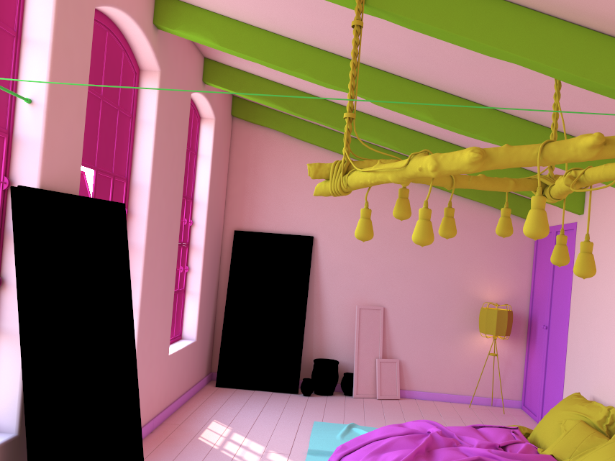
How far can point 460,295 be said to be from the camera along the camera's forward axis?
9.04 metres

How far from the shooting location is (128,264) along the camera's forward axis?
15.5ft

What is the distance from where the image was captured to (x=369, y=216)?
3352mm

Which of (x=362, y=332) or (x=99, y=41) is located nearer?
(x=99, y=41)

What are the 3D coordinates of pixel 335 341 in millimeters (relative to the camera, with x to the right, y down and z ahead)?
(406, 1599, 9149)

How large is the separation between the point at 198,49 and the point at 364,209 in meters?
4.61

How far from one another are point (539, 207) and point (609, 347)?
430 centimetres

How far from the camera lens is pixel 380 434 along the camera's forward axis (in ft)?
19.0

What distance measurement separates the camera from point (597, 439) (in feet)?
17.3

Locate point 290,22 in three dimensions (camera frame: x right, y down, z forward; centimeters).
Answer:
(-13, -167, 520)

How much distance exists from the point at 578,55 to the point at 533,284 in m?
5.95

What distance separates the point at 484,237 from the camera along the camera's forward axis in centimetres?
906

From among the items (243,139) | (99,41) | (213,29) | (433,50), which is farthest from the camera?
(243,139)

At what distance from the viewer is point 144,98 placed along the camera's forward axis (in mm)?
6033

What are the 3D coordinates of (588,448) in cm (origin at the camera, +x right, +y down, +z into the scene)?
(235, 182, 521)

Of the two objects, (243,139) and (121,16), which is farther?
(243,139)

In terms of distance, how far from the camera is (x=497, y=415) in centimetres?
840

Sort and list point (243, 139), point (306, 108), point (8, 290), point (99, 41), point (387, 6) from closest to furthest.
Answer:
point (387, 6) < point (8, 290) < point (99, 41) < point (306, 108) < point (243, 139)

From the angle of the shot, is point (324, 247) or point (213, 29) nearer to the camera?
point (213, 29)

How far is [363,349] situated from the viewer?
8917 mm

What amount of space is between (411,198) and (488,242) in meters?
1.26

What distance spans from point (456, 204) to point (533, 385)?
107 inches

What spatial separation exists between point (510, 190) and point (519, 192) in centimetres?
379
